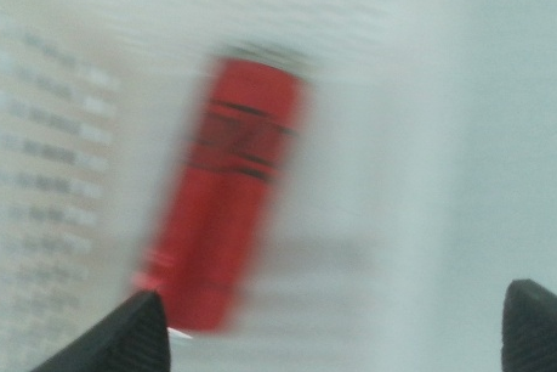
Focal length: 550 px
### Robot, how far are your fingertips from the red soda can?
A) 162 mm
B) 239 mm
A

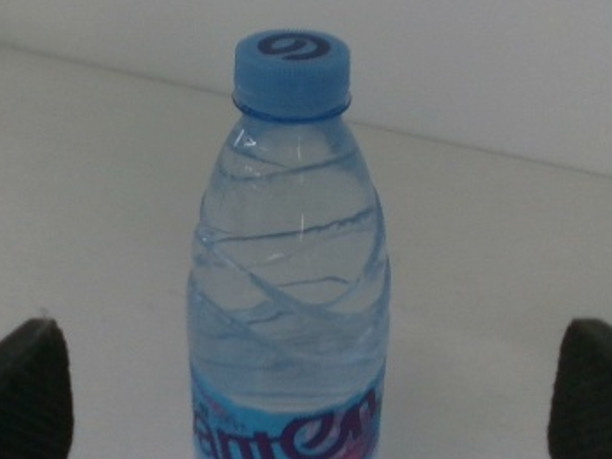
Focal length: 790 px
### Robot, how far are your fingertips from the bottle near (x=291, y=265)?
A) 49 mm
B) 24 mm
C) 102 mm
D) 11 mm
C

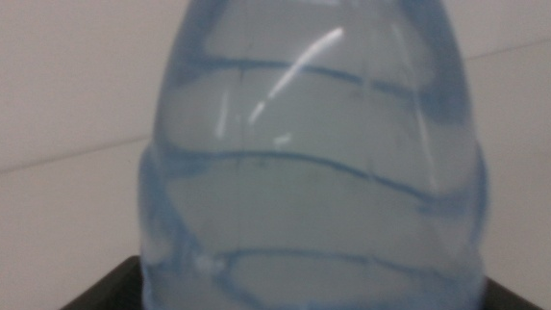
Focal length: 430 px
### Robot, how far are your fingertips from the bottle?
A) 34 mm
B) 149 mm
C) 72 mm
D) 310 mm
B

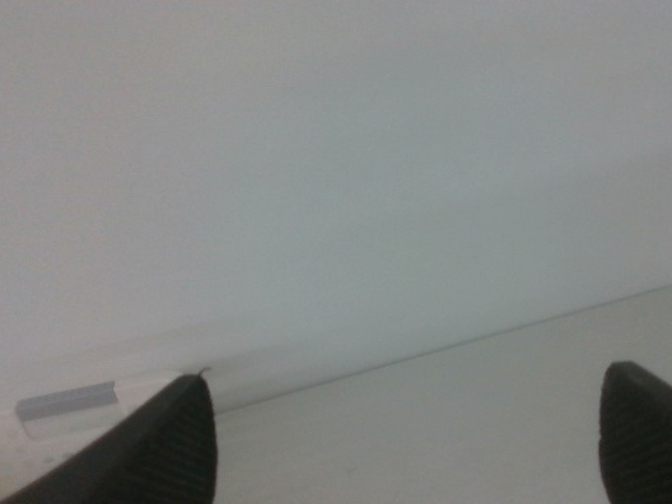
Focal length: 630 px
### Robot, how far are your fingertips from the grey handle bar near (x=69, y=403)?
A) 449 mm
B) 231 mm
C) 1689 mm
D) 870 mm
A

